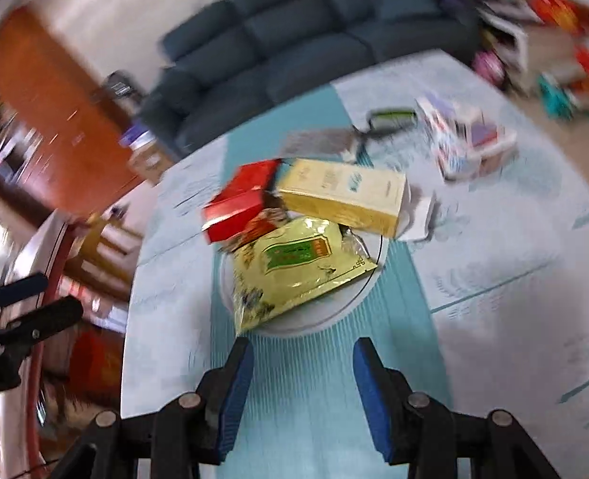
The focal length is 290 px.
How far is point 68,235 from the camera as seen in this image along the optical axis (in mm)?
924

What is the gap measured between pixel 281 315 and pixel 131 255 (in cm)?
184.0

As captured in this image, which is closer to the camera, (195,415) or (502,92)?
(195,415)

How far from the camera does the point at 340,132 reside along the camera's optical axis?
36.1 cm

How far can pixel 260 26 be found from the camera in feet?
4.921

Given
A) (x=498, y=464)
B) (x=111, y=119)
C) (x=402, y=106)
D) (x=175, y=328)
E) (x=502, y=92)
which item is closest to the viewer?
(x=498, y=464)

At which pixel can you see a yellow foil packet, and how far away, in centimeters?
[296,269], 27.5 centimeters

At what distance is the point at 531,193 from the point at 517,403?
20.4 cm

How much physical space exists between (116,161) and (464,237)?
8.667 ft

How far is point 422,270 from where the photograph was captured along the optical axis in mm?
239

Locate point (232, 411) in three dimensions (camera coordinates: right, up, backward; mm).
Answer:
(-20, -54, -79)

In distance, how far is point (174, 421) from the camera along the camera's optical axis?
64 millimetres

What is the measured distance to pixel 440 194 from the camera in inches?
10.75

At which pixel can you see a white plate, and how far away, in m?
[348,310], 0.250 m

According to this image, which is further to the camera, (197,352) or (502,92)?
(502,92)

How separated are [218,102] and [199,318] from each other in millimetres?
1497

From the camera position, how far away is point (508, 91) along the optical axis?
3.608 ft

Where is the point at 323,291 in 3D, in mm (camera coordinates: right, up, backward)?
(26, -46, -256)

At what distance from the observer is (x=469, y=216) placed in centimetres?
24.5
